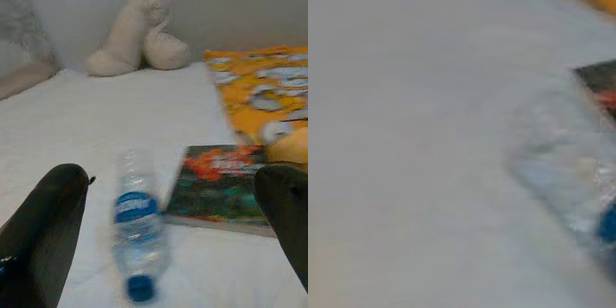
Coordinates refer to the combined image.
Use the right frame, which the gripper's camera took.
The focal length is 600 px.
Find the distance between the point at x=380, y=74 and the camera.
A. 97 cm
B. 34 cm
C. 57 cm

C

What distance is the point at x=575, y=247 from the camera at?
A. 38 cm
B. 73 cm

A

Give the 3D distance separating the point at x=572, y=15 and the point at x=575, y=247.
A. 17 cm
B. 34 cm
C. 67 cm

B

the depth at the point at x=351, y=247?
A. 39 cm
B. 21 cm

A

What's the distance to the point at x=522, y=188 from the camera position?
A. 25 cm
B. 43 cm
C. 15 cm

B

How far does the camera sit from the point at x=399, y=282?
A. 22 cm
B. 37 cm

B

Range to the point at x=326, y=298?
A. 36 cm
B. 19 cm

A

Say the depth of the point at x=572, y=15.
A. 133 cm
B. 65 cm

B

